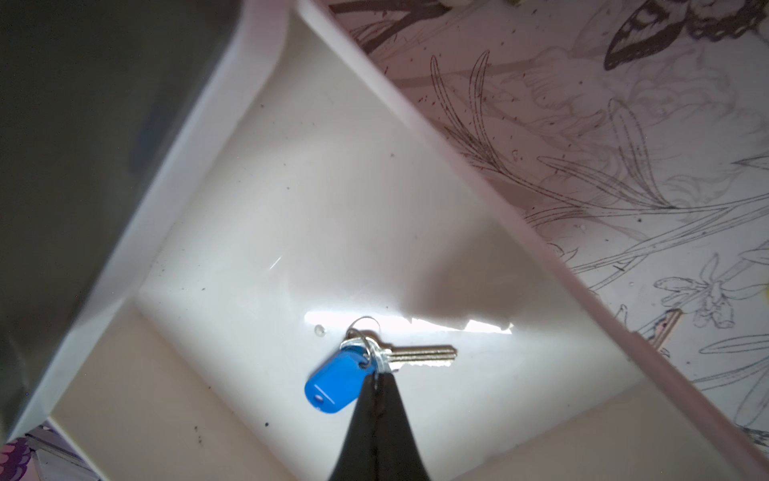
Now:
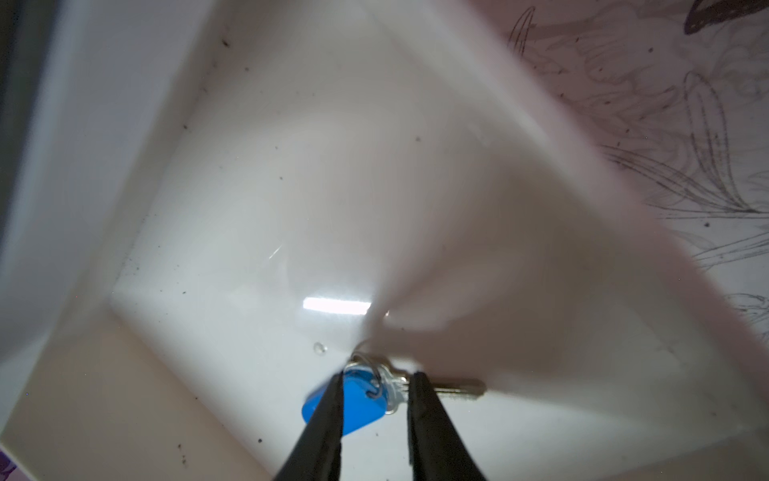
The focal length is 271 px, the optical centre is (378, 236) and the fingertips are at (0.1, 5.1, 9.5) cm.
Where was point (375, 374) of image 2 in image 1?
[366, 348]
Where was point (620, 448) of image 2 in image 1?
[565, 396]
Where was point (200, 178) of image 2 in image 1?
[221, 192]
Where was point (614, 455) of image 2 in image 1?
[561, 403]
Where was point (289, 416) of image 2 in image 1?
[294, 397]
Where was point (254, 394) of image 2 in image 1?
[262, 379]
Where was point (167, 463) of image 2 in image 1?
[185, 445]
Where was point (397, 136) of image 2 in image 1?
[378, 154]
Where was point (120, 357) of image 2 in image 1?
[144, 350]
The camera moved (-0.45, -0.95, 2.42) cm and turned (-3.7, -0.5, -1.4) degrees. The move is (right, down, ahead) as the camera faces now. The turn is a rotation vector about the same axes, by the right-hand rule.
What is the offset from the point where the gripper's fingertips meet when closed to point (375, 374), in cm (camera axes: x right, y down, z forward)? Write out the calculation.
Match in image 1: (366, 348)
Lens distortion: small
With the camera's turn undone = (366, 348) rotated by (3.7, 0.5, 1.4) degrees = (366, 328)
Disparity in y = 328 - 374 = -46 px
Pixels from centre = 328 - 236 = 92 px
Depth = (focal length · move down - pixels from centre · move ahead) / disparity = (271 · (-0.95) - 92 · 2.42) / (-46) = (-257.45 - 222.64) / (-46) = -480.09 / (-46) = 10.4 cm
Right of the camera ≈ -0.1 cm
Down from the camera ≈ 5.0 cm
From the fingertips = (right, down, depth) - fingertips = (-0.1, 5.0, 10.4) - (0.1, 5.1, 9.5) = (-0.2, -0.1, 0.9) cm
Is that point where the fingertips would close? maybe
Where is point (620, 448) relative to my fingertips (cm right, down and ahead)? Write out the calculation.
Match in image 1: (565, 396)
Lens distortion: small
With the camera's turn undone = (565, 396) rotated by (3.7, 0.5, 1.4) degrees = (558, 378)
Disparity in y = 378 - 448 = -70 px
Pixels from centre = 378 - 236 = 142 px
Depth = (focal length · move down - pixels from centre · move ahead) / disparity = (271 · (-0.95) - 142 · 2.42) / (-70) = (-257.45 - 343.64) / (-70) = -601.09 / (-70) = 8.6 cm
Right of the camera ≈ 7.7 cm
Down from the camera ≈ 6.3 cm
From the fingertips = (right, down, depth) - fingertips = (7.7, 6.3, 8.6) - (0.1, 5.1, 9.5) = (7.6, 1.2, -0.9) cm
Is that point where the fingertips would close? no
